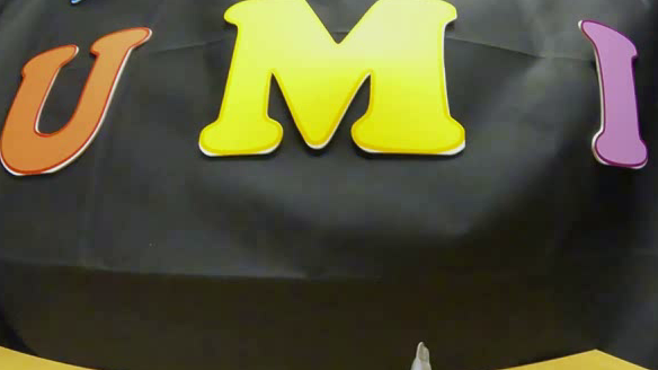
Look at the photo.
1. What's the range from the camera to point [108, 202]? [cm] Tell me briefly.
In this image, the depth of point [108, 202] is roughly 44.8 centimeters.
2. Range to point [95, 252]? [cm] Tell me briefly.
The range from the camera to point [95, 252] is 43.1 centimeters.
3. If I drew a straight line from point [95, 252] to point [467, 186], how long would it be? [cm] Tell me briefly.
The vector from point [95, 252] to point [467, 186] has a length of 53.0 centimeters.
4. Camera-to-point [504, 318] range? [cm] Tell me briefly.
Point [504, 318] has a depth from the camera of 45.1 centimeters.
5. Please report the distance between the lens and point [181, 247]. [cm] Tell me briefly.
The distance from the camera to point [181, 247] is 44.1 centimeters.
